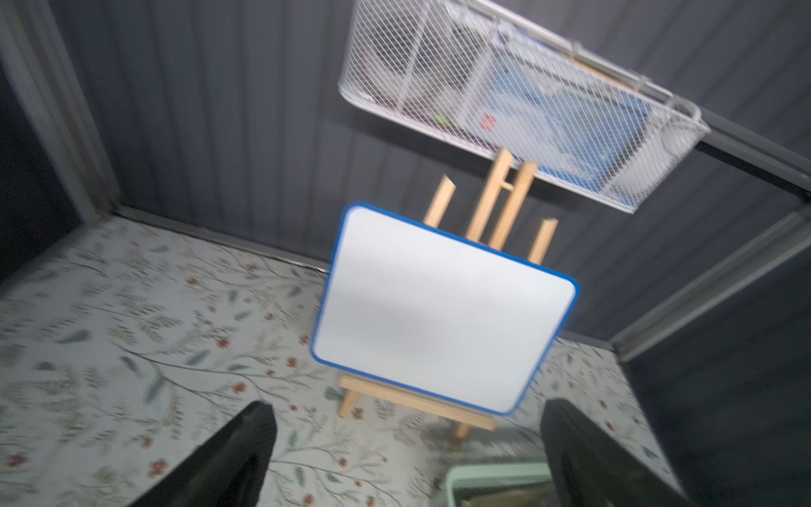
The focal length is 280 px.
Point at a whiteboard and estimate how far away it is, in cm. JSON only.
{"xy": [440, 315], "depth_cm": 36.0}
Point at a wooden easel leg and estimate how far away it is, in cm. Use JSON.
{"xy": [350, 398], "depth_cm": 40.3}
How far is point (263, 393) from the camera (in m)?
0.411
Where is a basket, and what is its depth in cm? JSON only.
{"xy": [452, 67], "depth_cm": 29.6}
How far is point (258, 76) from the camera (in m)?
0.389
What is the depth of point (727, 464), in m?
0.503
